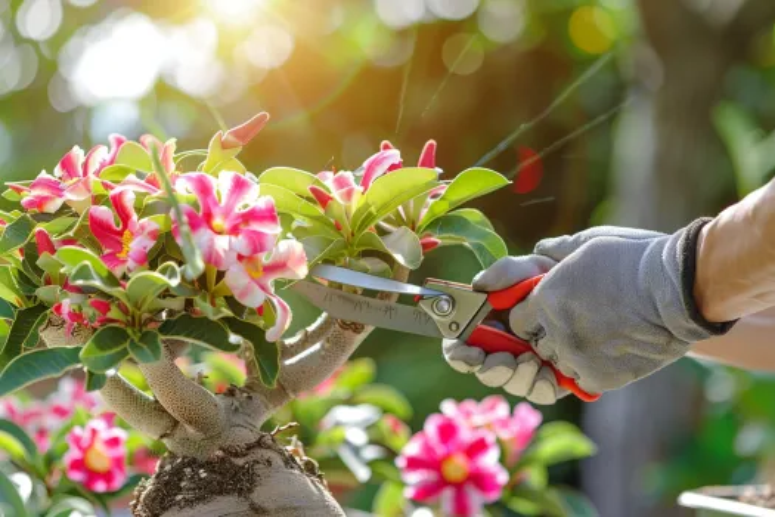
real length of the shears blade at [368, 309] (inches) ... 3.8
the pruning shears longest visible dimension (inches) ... 8.1
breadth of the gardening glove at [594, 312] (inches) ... 3.8
